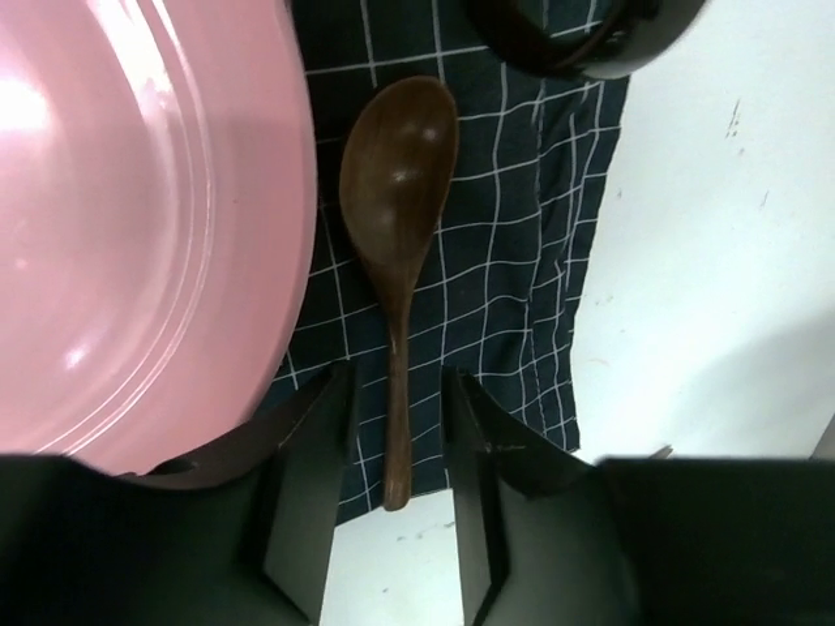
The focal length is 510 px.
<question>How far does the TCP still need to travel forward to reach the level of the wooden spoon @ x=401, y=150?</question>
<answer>28 millimetres.</answer>
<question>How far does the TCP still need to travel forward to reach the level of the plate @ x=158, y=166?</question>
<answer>11 millimetres.</answer>
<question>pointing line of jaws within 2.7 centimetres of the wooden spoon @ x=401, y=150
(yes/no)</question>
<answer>No.</answer>
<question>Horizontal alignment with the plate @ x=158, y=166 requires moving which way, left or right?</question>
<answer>Left.</answer>
